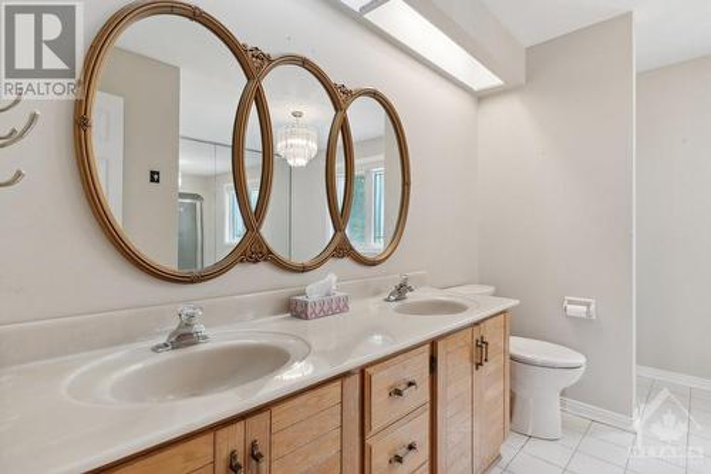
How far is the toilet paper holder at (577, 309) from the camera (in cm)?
220.1
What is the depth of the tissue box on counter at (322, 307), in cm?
138.5
